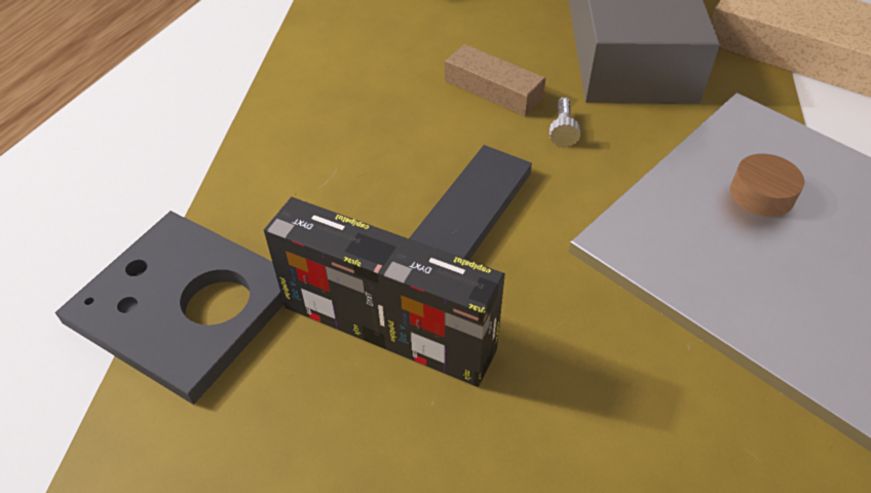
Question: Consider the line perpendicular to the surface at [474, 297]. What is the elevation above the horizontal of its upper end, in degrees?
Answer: 90°

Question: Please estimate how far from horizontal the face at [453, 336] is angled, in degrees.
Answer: 90°

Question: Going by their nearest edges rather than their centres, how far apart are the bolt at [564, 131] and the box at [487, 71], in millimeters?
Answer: 15 mm

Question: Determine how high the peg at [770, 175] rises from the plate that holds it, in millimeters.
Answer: 15 mm

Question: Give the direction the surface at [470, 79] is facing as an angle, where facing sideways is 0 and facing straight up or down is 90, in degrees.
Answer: 0°

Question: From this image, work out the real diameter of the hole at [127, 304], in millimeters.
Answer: 10 mm

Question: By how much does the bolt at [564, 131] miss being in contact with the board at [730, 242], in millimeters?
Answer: 49 mm

